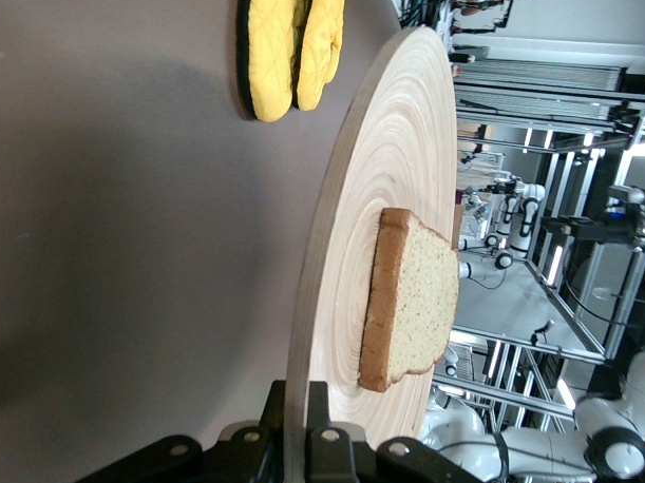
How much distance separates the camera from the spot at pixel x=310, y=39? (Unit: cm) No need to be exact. 38 cm
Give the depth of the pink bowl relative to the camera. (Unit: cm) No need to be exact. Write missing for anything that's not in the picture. missing
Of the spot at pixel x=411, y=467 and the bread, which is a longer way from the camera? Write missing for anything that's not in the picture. The bread
